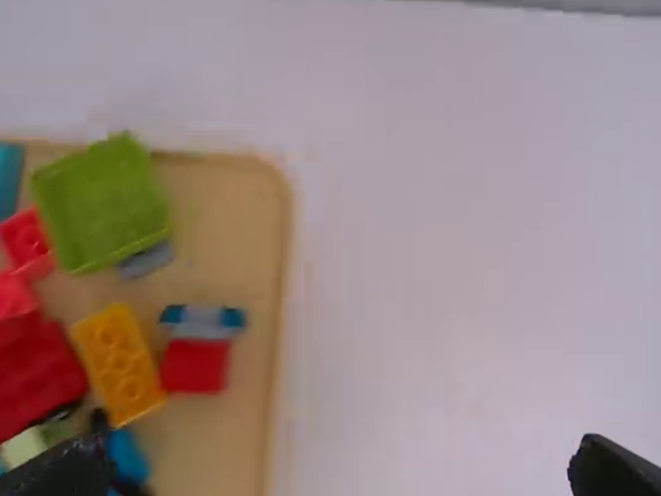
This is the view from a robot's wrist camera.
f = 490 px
is the red car farther than 20 cm from the gripper fingertips, measured straight-line? Answer in JSON. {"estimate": true}
hey, in this photo is the green block at 104,205 on the left or right side of the red car? Answer in JSON. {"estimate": "right"}
Say left or right: where is the yellow-orange brick at 121,361 relative to the gripper in the picture? Answer in JSON. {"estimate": "left"}
If the yellow-orange brick at 121,361 were slid to the green block at 104,205, which way would it move in the image, down or up? Answer in JSON. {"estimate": "up"}
